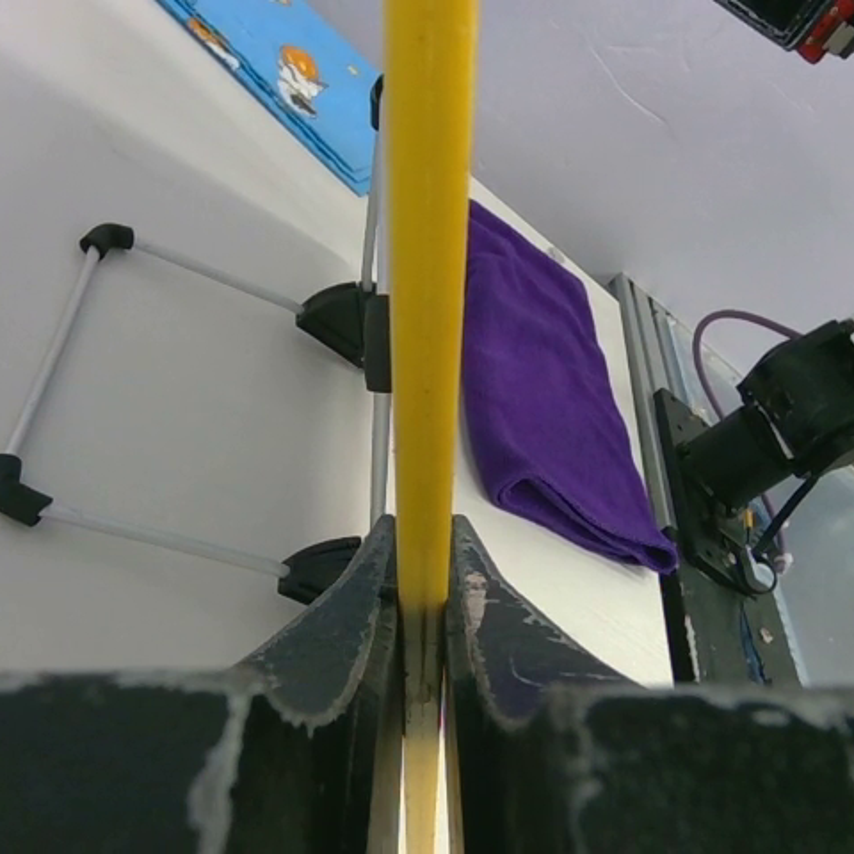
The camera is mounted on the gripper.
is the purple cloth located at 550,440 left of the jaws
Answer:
No.
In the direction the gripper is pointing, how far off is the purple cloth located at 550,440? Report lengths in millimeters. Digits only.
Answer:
201
